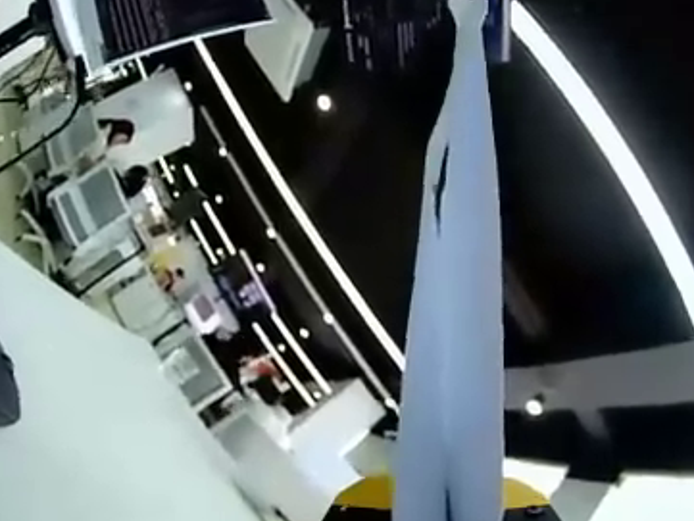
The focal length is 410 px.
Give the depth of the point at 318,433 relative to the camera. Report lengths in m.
5.54 m.

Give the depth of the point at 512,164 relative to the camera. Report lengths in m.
2.39 m.

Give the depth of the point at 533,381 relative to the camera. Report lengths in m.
3.05 m.

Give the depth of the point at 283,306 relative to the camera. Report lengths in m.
6.63 m.

